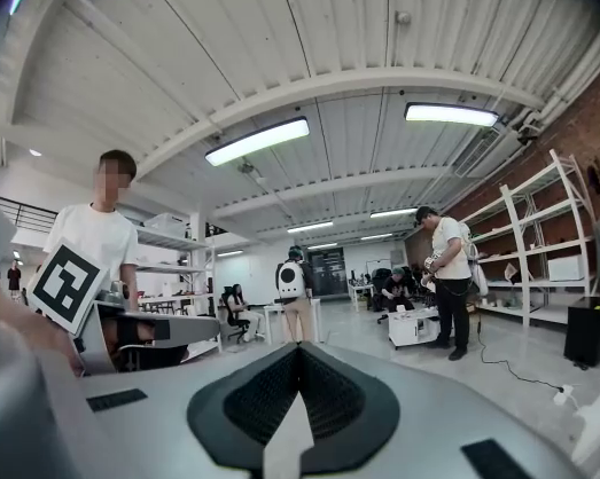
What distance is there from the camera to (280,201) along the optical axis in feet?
11.171

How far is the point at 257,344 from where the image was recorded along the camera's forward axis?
9.013 feet

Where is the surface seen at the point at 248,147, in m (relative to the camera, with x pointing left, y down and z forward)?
(0.552, -1.006, 1.746)

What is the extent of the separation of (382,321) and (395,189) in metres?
3.020

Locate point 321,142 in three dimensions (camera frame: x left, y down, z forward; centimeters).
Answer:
(-30.0, -136.1, 228.4)

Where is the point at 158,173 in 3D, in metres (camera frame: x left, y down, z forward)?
(2.205, -1.091, 2.240)

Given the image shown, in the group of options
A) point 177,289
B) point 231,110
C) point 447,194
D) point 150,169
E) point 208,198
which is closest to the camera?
point 231,110

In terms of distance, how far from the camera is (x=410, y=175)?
2.848 m

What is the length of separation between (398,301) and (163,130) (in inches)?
175.46

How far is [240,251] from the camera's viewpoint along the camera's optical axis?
5595 millimetres

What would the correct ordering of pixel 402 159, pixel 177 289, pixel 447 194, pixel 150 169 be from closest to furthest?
pixel 150 169 → pixel 177 289 → pixel 402 159 → pixel 447 194

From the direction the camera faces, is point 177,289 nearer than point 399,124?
No

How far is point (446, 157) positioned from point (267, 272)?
206.30 inches

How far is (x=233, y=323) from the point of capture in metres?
3.094

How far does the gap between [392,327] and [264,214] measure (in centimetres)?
373.2

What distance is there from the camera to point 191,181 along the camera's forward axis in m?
2.648

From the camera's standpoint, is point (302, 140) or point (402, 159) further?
point (402, 159)

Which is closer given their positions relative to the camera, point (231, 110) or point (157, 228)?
point (231, 110)

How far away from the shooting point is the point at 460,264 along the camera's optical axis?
4.316 feet

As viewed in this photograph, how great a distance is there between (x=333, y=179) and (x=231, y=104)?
2.144 metres

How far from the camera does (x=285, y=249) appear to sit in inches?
209.30

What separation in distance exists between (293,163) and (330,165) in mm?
638

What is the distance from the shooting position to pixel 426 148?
2.320m
